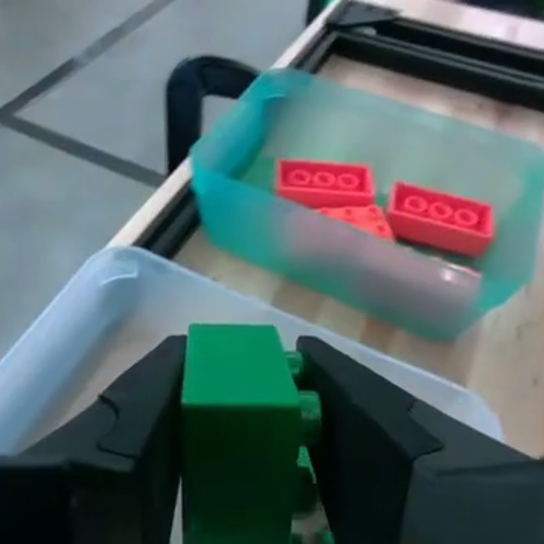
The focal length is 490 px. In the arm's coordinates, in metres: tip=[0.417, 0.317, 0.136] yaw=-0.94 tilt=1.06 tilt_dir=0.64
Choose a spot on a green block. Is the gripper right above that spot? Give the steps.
Green block: at (239, 411)
Going straight down, the gripper lands at: (249, 362)
Offset right in the picture ~ -0.004 m
Offset up in the picture ~ -0.023 m
Picture right, in the arm's axes = (cos(yaw), sin(yaw)) = (cos(-0.94), sin(-0.94)) = (0.590, -0.808)
Picture up, in the arm's axes = (-sin(yaw), cos(yaw)) = (0.808, 0.590)
Move = offset right * picture right + offset up * picture up = -0.004 * (0.590, -0.808) + (-0.023) * (0.808, 0.590) = (-0.021, -0.010) m
Target = tip + move = (0.417, 0.317) + (-0.021, -0.010) = (0.396, 0.307) m
Length of the move = sqrt((-0.021)**2 + (-0.010)**2) = 0.023 m
Lined up (within 0.02 m)? 0.023 >= 0.02, so no
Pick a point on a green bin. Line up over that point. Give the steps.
Green bin: at (239, 163)
Going straight down, the gripper lands at: (249, 362)
Offset right in the picture ~ 0.012 m (measured in the arm's xy plane; from this camera angle, the point appears left of the landing spot)
Offset up in the picture ~ 0.227 m
Picture right, in the arm's axes = (cos(yaw), sin(yaw)) = (cos(-0.94), sin(-0.94)) = (0.590, -0.808)
Picture up, in the arm's axes = (-sin(yaw), cos(yaw)) = (0.808, 0.590)
Move = offset right * picture right + offset up * picture up = 0.012 * (0.590, -0.808) + 0.227 * (0.808, 0.590) = (0.190, 0.124) m
Target = tip + move = (0.417, 0.317) + (0.190, 0.124) = (0.607, 0.441) m
Length of the move = sqrt(0.190**2 + 0.124**2) = 0.227 m
Lined up already (within 0.02 m)? 0.227 >= 0.02, so no
